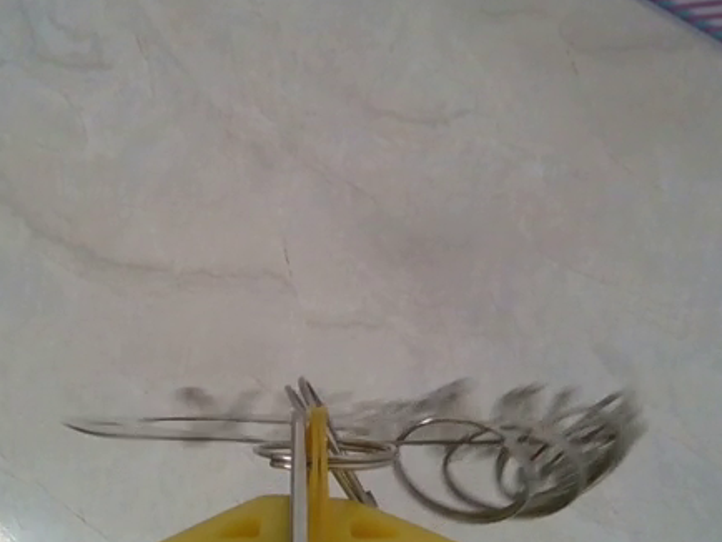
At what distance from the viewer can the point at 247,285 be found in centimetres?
38.7

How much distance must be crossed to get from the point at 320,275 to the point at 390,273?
4.1 centimetres

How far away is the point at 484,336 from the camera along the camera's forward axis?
368 millimetres

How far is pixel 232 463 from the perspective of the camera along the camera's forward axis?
359mm

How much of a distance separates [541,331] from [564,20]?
0.194 m

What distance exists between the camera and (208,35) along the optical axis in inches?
17.16

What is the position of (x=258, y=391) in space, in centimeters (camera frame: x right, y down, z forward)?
(-5.9, 6.9, 36.9)

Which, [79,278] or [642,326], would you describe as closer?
[642,326]

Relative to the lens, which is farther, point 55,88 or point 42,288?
point 55,88

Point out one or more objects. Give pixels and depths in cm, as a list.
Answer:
- key (300,496): 7.4 cm

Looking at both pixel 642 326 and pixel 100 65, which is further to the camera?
pixel 100 65

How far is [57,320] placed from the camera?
1.282 feet

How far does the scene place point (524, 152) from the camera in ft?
1.295

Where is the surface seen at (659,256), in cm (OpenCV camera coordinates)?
(16.1, -0.7, 37.2)

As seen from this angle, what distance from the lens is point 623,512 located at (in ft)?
1.112

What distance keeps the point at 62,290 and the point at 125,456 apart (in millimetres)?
113

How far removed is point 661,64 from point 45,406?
0.419 metres

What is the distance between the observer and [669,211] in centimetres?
37.8
